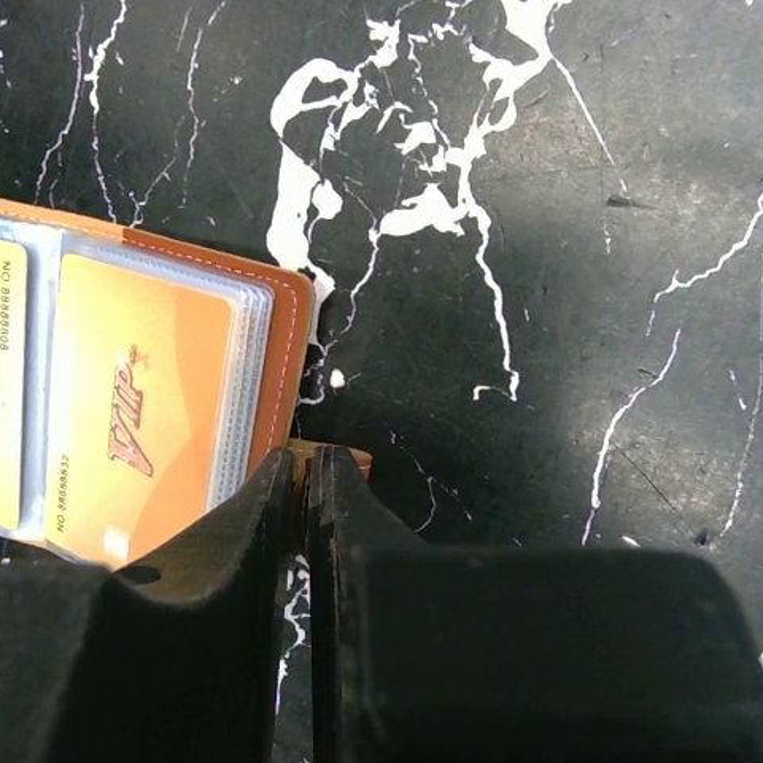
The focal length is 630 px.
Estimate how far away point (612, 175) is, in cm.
13.0
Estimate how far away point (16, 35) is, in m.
0.16
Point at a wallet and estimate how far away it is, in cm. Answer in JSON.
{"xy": [67, 382], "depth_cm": 16.3}
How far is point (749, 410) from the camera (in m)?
0.13
